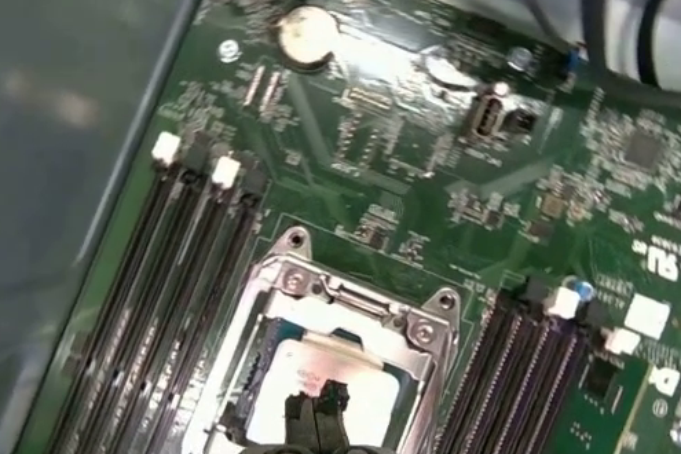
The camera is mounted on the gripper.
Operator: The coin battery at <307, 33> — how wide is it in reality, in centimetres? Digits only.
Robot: 2.1
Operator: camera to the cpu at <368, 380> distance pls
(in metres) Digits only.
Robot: 0.181
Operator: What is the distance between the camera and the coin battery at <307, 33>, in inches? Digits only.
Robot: 7.4
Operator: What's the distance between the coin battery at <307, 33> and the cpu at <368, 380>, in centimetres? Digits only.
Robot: 11.9
